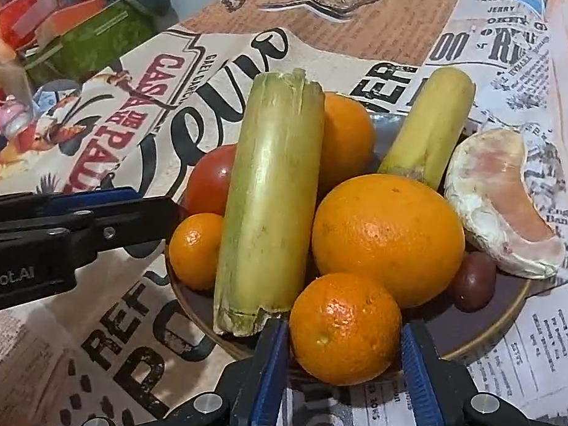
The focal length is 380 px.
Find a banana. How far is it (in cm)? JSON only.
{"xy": [431, 127], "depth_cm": 19.9}
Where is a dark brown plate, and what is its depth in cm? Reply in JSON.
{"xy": [496, 319], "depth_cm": 14.0}
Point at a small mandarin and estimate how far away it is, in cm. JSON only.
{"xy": [197, 248], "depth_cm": 15.2}
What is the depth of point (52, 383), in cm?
15.9
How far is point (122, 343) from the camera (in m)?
0.176
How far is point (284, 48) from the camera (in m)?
0.338
